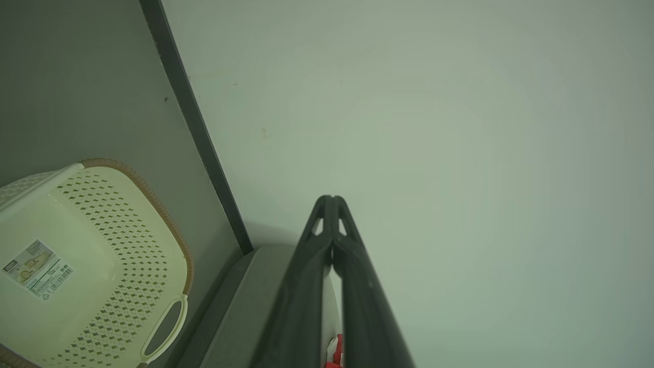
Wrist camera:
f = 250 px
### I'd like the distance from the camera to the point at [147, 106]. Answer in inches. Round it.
22 in.

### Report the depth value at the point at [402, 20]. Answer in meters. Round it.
0.48 m.

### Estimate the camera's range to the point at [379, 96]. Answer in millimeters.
563 mm.

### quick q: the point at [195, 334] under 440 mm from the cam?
No.

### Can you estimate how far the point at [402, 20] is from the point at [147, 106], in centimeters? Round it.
58 cm.

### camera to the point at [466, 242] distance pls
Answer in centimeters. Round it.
70 cm.

